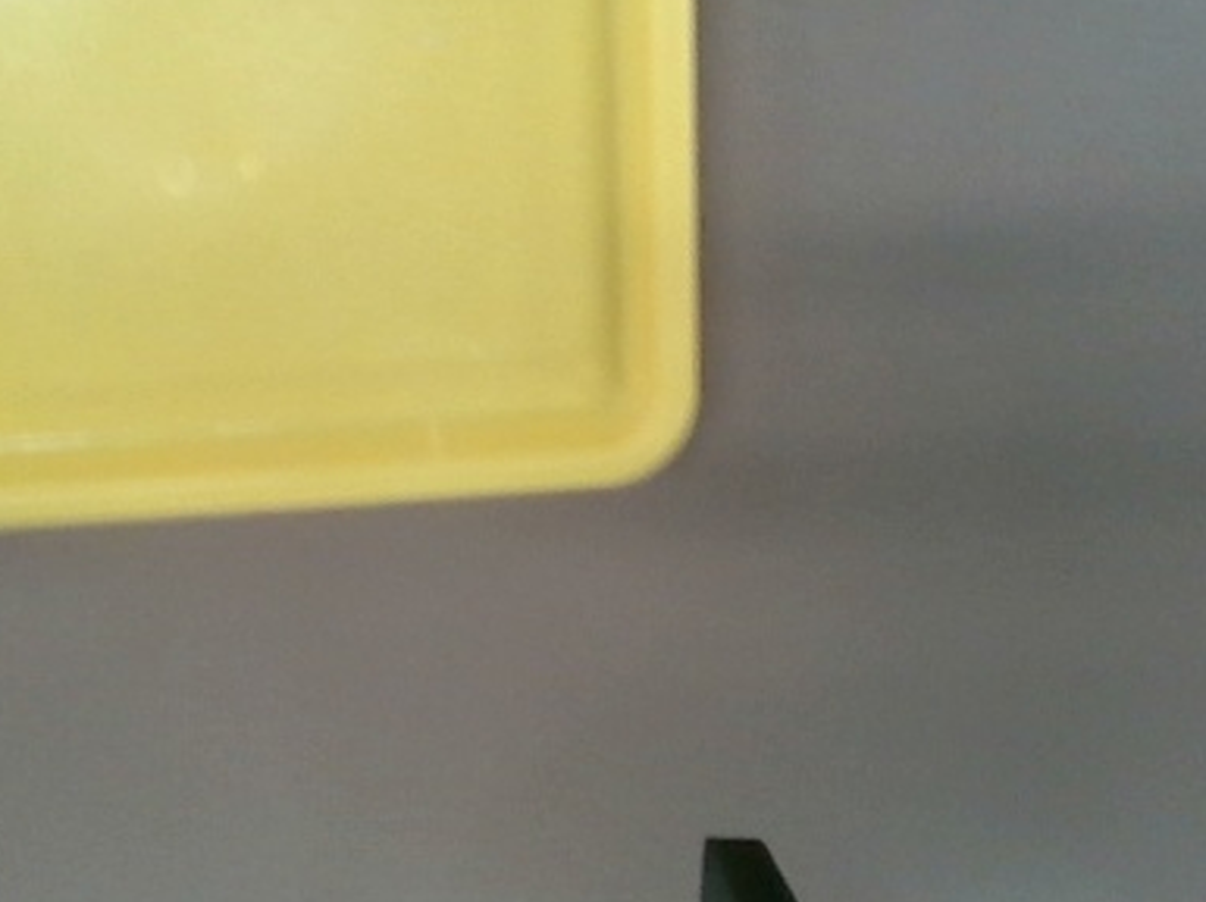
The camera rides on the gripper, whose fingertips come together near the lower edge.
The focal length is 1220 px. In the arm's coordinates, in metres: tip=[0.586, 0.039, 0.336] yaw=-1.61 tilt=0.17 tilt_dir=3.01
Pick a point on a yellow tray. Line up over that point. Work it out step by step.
Yellow tray: at (236, 117)
Spot straight below the gripper: (413, 329)
Gap right in the picture ≈ -0.066 m
Gap up in the picture ≈ 0.084 m
Picture right, in the arm's axes = (cos(yaw), sin(yaw)) = (cos(-1.61), sin(-1.61)) = (-0.039, -0.999)
Picture up, in the arm's axes = (-sin(yaw), cos(yaw)) = (0.999, -0.039)
Move = gap right · picture right + gap up · picture up = -0.066 · (-0.039, -0.999) + 0.084 · (0.999, -0.039) = (0.086, 0.063) m
New position = tip + move = (0.586, 0.039) + (0.086, 0.063) = (0.672, 0.102) m
Distance to move = √(0.086² + 0.063²) = 0.107 m
Lined up before the move (within 0.02 m)? 0.107 ≥ 0.02, so no
